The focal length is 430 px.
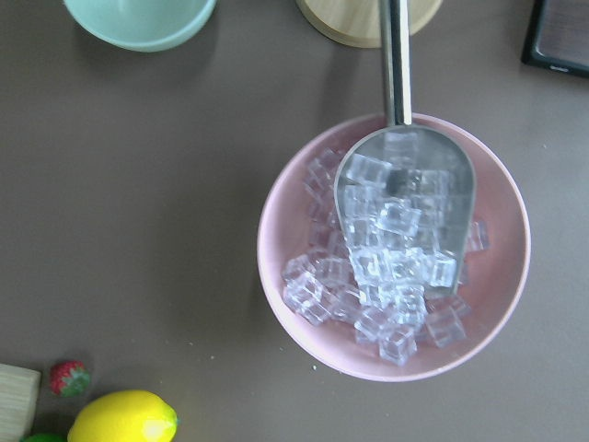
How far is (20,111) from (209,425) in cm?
34.8

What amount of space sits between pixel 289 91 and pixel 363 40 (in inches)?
3.28

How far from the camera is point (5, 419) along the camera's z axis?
0.387 m

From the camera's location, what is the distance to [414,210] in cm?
31.6

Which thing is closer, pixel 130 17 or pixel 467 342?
pixel 467 342

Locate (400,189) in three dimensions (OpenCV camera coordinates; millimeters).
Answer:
(78, -23, 318)

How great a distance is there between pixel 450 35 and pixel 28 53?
40.1cm

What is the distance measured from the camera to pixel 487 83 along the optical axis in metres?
0.404

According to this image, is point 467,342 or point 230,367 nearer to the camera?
point 467,342

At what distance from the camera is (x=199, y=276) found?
1.325ft

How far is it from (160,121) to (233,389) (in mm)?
264

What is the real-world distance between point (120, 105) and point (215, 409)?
30.2cm

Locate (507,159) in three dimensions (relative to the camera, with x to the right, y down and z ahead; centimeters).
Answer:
(20.2, -5.7, 40.5)

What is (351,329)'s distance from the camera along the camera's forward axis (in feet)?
1.177

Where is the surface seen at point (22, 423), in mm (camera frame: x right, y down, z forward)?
(-251, 187, 388)

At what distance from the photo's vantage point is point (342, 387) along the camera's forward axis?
1.329 feet

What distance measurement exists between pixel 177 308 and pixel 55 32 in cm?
28.7

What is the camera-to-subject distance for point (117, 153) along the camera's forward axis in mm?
403

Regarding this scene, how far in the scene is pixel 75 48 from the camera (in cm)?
40.3

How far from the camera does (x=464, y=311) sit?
341mm

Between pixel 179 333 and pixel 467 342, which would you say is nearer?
pixel 467 342
